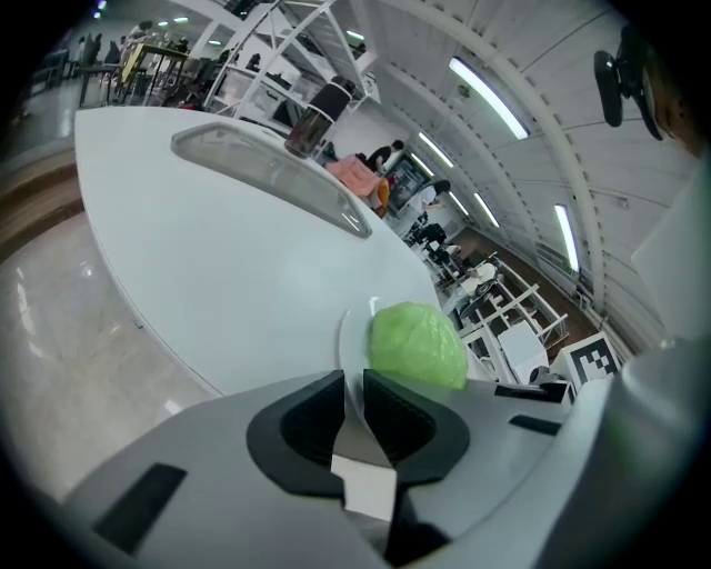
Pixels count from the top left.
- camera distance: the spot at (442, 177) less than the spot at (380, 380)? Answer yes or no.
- No.
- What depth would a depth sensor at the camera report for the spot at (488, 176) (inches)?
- Approximately 112.2 inches.
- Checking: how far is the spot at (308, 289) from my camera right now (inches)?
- Approximately 5.6 inches.
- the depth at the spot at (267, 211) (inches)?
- Approximately 6.5 inches.
